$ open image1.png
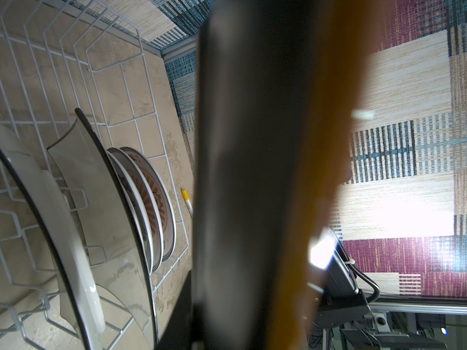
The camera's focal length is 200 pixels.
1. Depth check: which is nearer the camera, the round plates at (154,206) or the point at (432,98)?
The round plates at (154,206).
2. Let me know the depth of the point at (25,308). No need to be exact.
24 cm.
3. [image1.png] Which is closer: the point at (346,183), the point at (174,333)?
The point at (174,333).
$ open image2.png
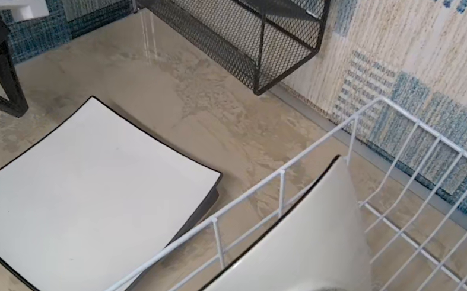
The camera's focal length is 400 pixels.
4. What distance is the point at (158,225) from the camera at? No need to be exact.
42 cm.
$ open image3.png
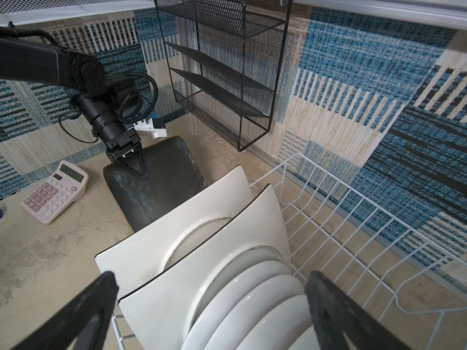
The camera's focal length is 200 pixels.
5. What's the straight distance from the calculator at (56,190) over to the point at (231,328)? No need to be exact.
54 cm.
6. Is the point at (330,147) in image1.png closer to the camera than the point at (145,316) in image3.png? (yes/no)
Yes.
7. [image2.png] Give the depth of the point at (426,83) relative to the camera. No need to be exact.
50 cm.
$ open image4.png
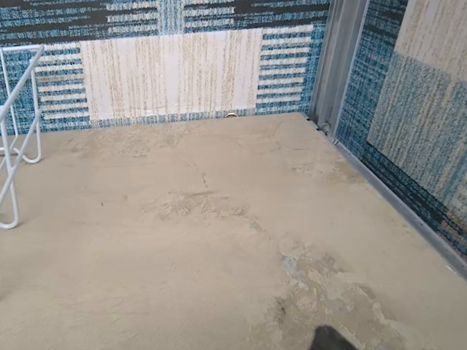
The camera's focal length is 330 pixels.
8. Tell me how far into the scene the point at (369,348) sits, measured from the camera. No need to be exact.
24 cm.
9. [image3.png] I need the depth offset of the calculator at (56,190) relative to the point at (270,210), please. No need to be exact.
20 cm.
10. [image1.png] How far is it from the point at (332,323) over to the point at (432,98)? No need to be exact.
63 cm.
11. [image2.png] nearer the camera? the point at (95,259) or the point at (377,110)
The point at (95,259).
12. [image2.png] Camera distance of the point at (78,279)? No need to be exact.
38 cm.
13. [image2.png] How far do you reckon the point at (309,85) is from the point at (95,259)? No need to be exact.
40 cm.
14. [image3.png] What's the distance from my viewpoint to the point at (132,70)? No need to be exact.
61 cm.
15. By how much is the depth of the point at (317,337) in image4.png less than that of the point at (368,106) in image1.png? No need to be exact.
54 cm.
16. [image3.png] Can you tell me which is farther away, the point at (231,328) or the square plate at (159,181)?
The square plate at (159,181).
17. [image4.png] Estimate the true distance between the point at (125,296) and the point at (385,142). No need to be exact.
36 cm.
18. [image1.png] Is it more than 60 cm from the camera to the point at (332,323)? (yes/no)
No.
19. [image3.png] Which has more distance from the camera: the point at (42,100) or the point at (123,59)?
The point at (123,59).
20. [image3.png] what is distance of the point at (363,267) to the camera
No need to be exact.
43 cm.
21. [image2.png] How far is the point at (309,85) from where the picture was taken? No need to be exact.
63 cm.
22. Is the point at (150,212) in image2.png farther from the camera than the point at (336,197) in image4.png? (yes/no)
Yes.
